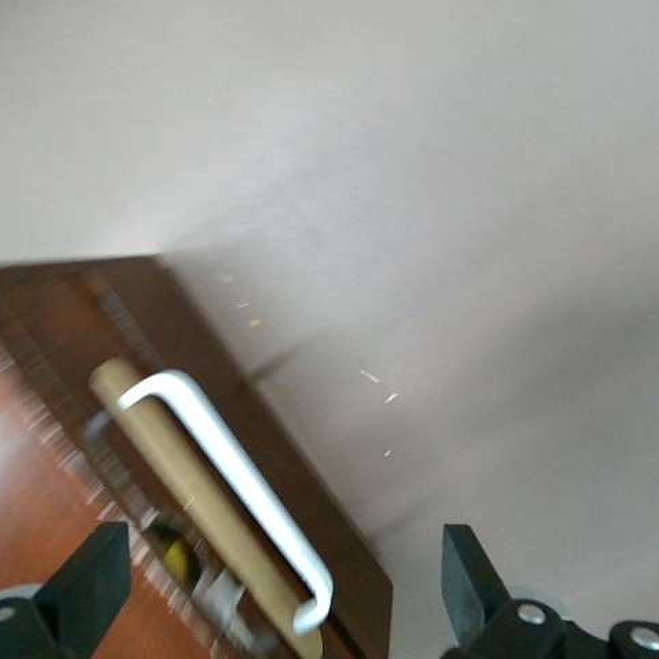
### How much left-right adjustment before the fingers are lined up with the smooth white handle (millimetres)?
67 mm left

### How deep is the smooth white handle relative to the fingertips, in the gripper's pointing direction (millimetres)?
about 118 mm

